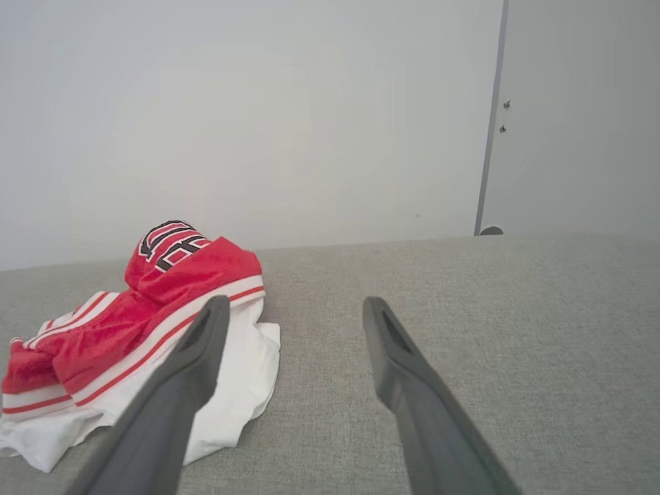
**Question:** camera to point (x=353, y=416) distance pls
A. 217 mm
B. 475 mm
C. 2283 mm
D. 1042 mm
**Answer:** A

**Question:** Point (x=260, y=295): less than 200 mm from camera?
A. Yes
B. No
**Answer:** B

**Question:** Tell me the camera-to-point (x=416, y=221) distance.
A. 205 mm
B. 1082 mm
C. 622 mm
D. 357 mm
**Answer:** C

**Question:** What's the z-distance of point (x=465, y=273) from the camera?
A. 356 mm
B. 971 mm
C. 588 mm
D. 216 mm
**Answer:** A

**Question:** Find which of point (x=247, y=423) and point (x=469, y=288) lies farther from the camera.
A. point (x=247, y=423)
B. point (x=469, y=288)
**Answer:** B

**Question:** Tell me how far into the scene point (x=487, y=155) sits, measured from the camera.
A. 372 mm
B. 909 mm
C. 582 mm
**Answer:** C

